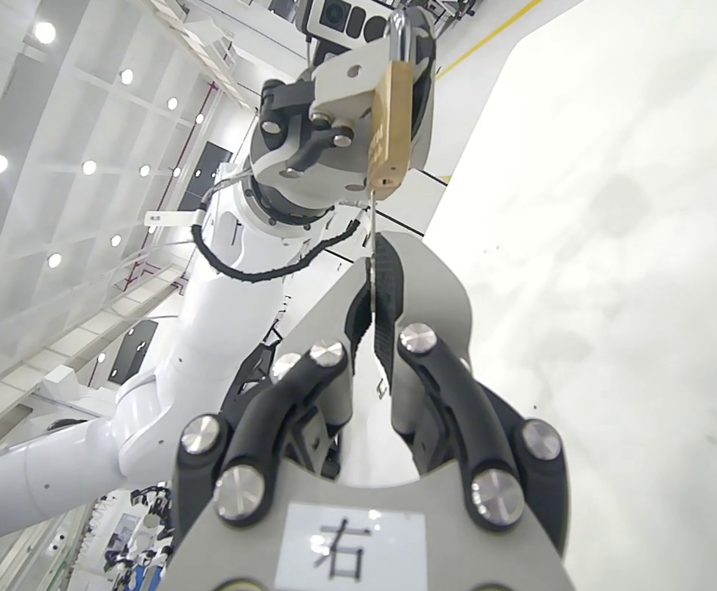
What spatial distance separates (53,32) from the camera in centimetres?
257.0

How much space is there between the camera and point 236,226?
0.263 meters

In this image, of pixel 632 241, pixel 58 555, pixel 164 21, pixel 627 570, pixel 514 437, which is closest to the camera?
pixel 514 437

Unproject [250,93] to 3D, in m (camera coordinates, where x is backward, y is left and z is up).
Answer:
(-5.278, 1.706, 3.266)

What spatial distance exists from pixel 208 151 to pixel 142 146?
1.085 meters

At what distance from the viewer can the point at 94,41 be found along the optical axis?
305.0cm

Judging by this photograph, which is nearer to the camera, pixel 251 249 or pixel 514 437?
pixel 514 437

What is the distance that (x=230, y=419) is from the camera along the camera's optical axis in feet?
0.263

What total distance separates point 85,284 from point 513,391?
6.171 meters

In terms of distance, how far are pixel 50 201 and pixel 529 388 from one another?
4967mm

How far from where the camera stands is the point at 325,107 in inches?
5.27

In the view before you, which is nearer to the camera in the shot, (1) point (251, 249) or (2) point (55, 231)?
(1) point (251, 249)

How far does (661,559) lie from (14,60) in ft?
13.721

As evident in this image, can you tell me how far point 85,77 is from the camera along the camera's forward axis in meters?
3.183

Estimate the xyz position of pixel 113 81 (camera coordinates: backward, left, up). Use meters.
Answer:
(-3.568, 2.775, 2.406)

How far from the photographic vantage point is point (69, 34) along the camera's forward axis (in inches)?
107.20

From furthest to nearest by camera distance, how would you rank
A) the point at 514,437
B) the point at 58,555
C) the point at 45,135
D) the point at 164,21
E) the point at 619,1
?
the point at 58,555, the point at 164,21, the point at 45,135, the point at 619,1, the point at 514,437

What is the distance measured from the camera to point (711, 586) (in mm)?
147

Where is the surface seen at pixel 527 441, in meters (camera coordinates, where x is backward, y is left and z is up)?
(-0.070, -0.034, -0.028)

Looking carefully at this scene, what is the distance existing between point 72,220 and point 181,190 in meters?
1.848

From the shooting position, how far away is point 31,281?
12.831 ft

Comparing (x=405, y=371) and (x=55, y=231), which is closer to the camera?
(x=405, y=371)

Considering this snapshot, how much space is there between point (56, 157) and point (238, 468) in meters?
4.797
